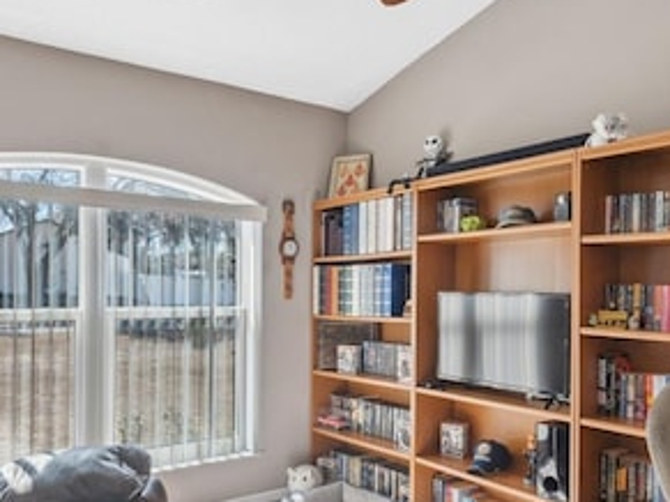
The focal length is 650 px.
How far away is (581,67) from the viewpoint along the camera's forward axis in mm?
2998

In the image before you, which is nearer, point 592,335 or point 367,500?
point 592,335

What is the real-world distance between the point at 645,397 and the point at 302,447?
217 cm

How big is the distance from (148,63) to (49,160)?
74 cm

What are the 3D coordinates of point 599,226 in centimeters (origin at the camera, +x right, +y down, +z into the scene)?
(112, -10, 273)

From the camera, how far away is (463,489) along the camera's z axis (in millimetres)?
3316

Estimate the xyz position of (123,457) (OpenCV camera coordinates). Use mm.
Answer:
(-795, 774, 2411)

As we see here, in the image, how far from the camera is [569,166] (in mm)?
2853

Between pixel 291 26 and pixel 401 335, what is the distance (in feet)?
6.15

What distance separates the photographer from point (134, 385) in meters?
3.49

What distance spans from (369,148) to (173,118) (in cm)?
123

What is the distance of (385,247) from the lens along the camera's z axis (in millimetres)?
3607

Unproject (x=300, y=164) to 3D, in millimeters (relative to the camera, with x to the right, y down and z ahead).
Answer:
(-217, -544, 4083)

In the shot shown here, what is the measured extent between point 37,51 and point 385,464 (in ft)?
9.47

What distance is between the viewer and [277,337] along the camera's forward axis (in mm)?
3952

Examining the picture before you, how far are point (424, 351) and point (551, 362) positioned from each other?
760 millimetres

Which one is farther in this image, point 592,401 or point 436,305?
point 436,305

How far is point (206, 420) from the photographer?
374 cm

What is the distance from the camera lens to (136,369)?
351cm

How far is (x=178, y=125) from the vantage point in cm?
362

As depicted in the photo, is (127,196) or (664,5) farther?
(127,196)
